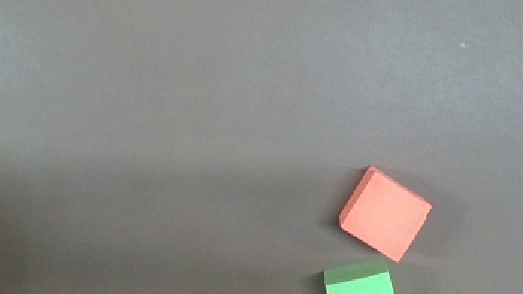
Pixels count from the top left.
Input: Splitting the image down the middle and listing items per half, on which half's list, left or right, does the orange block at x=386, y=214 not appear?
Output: left
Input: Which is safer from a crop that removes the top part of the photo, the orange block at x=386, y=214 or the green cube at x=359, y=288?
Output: the green cube
